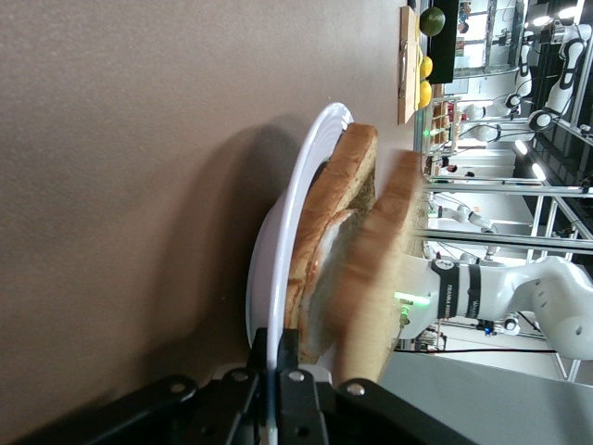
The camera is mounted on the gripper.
Seen from the camera, of the surface at (435, 18) and the surface at (167, 260) the further one is the surface at (435, 18).
In camera coordinates, the surface at (242, 209) has a depth of 18.5 cm.
From the camera's viewpoint, the farther of the surface at (423, 279) and the surface at (31, 272) is the surface at (423, 279).
The surface at (398, 97) is at a depth of 81.5 cm.
The depth of the surface at (147, 169) is 12.3 cm.
The estimated distance from the surface at (398, 97) to the surface at (242, 209) is 73.7 cm.
